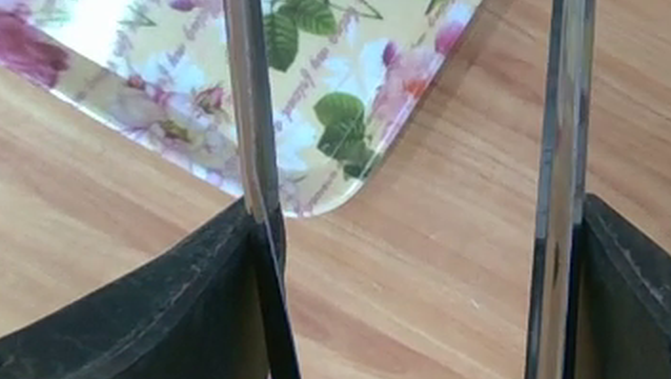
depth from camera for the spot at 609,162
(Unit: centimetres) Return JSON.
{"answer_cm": 25.7}
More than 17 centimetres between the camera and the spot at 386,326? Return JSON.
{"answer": true}
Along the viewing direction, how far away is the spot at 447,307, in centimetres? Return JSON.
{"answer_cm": 27.1}
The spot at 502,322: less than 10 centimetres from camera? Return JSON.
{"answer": false}
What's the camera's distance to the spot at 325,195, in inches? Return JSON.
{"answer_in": 9.8}
